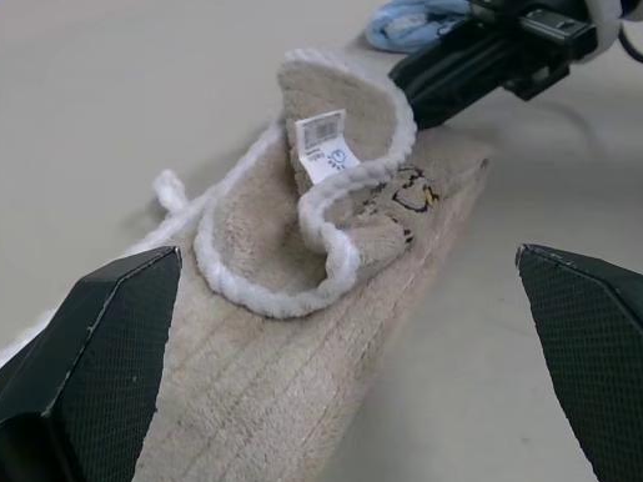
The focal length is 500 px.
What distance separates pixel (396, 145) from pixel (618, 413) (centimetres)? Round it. Best guess: 15 cm.
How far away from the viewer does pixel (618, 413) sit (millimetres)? Roughly 73 mm.
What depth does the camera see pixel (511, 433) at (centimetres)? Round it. I'd estimate 15 cm.
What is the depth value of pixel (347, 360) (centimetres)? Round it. Around 16 cm.
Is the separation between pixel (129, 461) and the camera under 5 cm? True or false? false
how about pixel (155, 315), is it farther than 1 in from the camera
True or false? true
